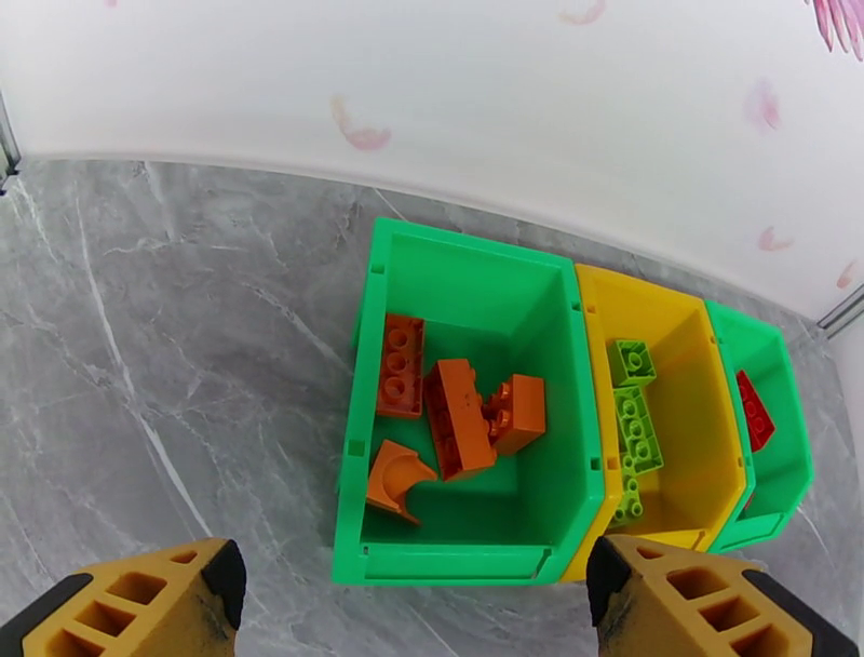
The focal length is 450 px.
i want the yellow bin at pixel 691,496 where the red lego at pixel 400,379 is. how far left/right, up/down and forward/back in camera terms? (in cm) Round it. Positive means right and up and forward.
(-20, 8, 1)
From the gripper, is the orange brick at pixel 514,412 toward the right or left edge of the image?
right
